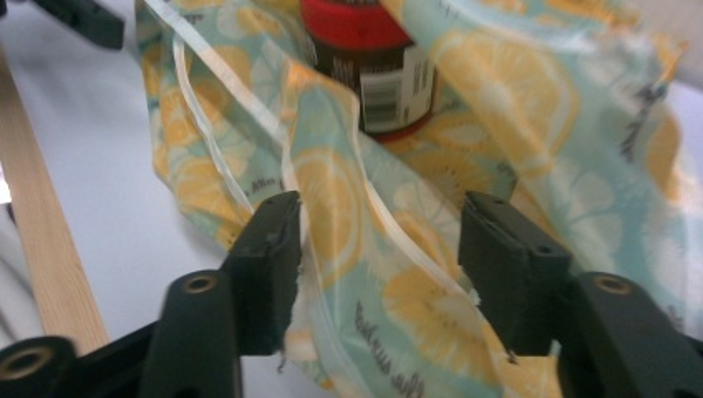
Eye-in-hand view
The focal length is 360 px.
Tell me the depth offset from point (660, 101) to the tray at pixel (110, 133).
The camera can't see the tray from here.
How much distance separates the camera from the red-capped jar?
In this image, the depth of the red-capped jar is roughly 14.8 centimetres.
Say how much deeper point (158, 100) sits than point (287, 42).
Relative to the camera, point (158, 100) is deeper than point (287, 42) by 4.6 centimetres.
